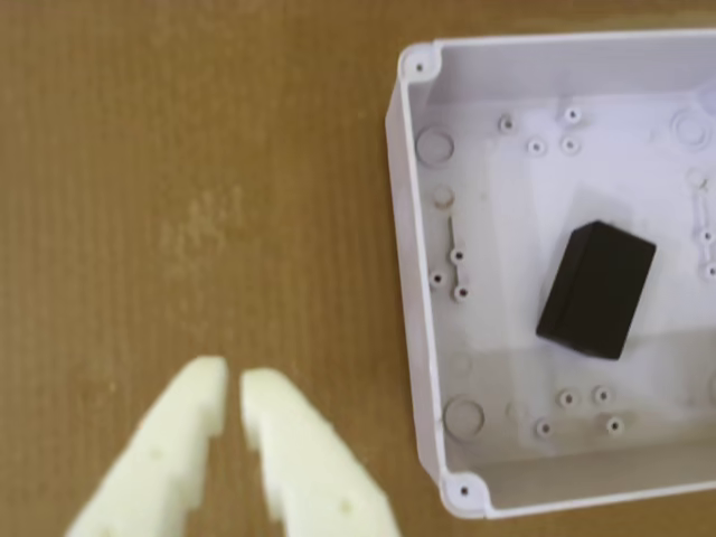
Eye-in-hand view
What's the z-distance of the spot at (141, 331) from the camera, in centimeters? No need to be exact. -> The spot at (141, 331) sits about 29 centimeters away.
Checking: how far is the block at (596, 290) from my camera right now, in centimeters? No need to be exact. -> It's roughly 28 centimeters from the lens.
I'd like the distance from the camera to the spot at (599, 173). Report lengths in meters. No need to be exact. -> 0.30 meters, roughly.
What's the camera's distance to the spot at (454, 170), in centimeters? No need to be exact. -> 29 centimeters from the camera.
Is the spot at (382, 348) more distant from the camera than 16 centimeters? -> yes
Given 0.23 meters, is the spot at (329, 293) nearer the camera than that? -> no
